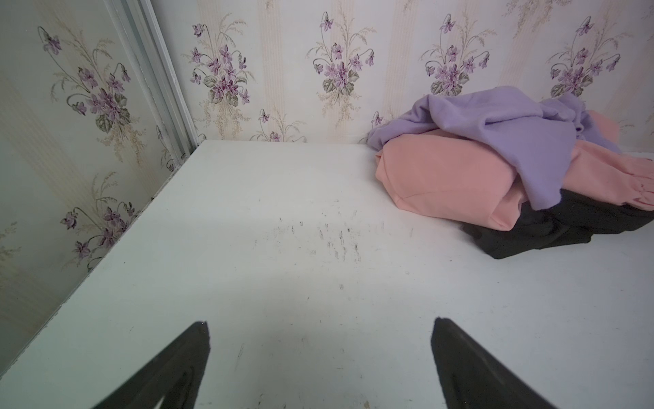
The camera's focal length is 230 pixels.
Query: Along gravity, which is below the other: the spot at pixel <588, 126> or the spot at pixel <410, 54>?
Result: Of the spot at pixel <588, 126> and the spot at pixel <410, 54>, the spot at pixel <588, 126> is lower.
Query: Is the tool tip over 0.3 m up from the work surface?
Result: No
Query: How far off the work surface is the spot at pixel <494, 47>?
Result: Relative to the work surface, the height of the spot at pixel <494, 47> is 0.152 m.
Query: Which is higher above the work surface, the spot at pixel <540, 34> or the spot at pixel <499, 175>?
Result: The one that's higher is the spot at pixel <540, 34>.
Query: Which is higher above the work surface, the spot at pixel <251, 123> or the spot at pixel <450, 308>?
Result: Of the spot at pixel <251, 123> and the spot at pixel <450, 308>, the spot at pixel <251, 123> is higher.
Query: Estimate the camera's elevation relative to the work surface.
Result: The lens's height over the work surface is 0.221 m.
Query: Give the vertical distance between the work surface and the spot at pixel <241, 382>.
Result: Measured up from the work surface, the spot at pixel <241, 382> is at 0.000 m.
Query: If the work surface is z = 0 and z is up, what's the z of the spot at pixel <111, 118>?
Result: Measured up from the work surface, the spot at pixel <111, 118> is at 0.089 m.
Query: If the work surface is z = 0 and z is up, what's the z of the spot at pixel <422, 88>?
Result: Relative to the work surface, the height of the spot at pixel <422, 88> is 0.089 m.
